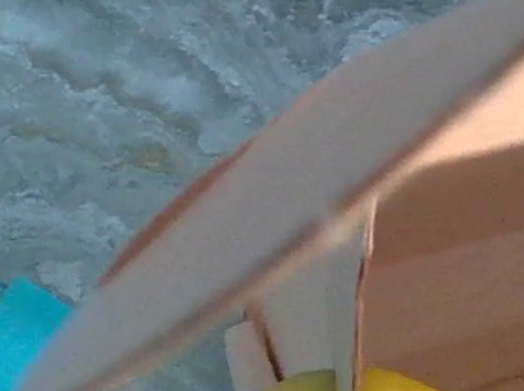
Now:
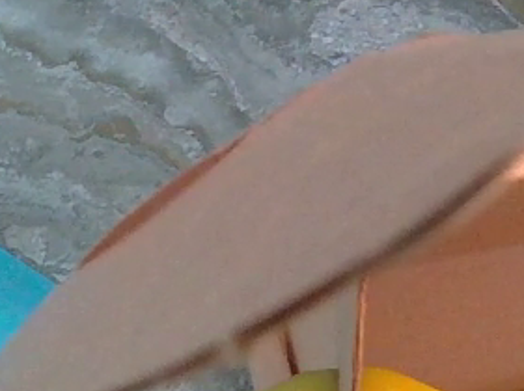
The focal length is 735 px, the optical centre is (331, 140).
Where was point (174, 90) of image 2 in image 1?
[207, 115]
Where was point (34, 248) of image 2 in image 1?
[70, 284]
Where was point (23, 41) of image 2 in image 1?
[49, 62]
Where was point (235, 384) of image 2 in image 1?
out of view
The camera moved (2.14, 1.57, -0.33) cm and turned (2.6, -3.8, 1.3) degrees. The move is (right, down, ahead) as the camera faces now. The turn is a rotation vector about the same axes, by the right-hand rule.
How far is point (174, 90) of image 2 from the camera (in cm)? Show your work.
In image 1: (207, 115)
Lens distortion: small
Without the rotation = (207, 115) rotated by (-2.6, 3.8, -1.3) degrees = (257, 151)
Shift in x = 257 - 174 = 83 px
Pixels from centre = 257 - 331 = -74 px
Depth = (focal length * move right - pixels from centre * move ahead) / shift = (735 * 2.14 - (-74) * (-0.33)) / 83 = (1572.9 - 24.42) / 83 = 1548.48 / 83 = 18.7 cm
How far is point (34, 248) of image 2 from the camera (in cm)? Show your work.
In image 1: (70, 284)
Lens distortion: small
Without the rotation = (70, 284) rotated by (-2.6, 3.8, -1.3) degrees = (125, 321)
Shift in x = 125 - 34 = 91 px
Pixels from centre = 125 - 331 = -206 px
Depth = (focal length * move right - pixels from centre * move ahead) / shift = (735 * 2.14 - (-206) * (-0.33)) / 91 = (1572.9 - 67.98) / 91 = 1504.92 / 91 = 16.5 cm
